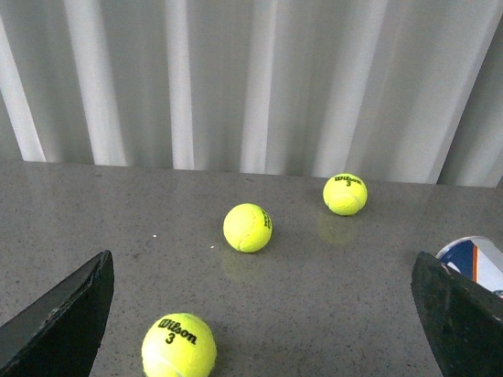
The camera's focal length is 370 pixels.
Input: Is the can right of the gripper or left of it?
Output: right
Input: Camera-to-can range, in mm? Digits only.
Output: 362
